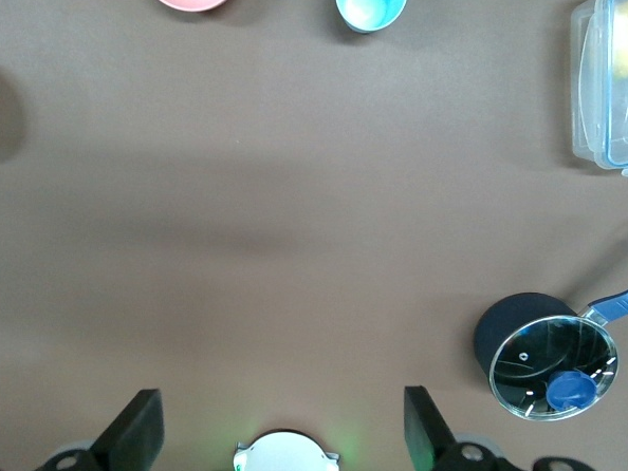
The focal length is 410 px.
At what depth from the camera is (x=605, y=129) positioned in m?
0.480

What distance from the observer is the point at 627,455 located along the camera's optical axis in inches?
27.91

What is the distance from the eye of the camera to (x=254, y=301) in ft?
2.112

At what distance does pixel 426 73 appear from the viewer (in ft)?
1.754

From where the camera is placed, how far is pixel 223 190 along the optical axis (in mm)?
591

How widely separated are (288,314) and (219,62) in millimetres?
378

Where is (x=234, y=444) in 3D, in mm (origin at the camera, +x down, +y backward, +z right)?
(382, -735, -146)

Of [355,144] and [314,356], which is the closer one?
[355,144]

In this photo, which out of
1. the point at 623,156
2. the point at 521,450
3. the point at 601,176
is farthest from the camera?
the point at 521,450

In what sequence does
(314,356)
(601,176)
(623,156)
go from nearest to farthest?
(623,156) → (601,176) → (314,356)

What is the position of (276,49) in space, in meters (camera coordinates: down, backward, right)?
(-0.242, -0.532, -0.049)

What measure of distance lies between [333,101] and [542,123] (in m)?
0.282

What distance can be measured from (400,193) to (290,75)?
22.0 cm

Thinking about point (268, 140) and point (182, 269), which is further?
point (182, 269)

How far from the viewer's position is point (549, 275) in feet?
2.009

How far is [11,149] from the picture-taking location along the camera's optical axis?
22.97 inches

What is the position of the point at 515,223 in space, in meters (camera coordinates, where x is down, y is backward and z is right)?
(-0.017, -0.590, 0.291)

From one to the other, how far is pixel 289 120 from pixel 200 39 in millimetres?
153

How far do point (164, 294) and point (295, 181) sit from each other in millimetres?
279

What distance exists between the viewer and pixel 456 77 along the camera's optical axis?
535 millimetres

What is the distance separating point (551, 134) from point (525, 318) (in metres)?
0.253

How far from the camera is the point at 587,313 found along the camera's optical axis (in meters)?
0.556

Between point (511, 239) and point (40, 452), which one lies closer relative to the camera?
point (511, 239)
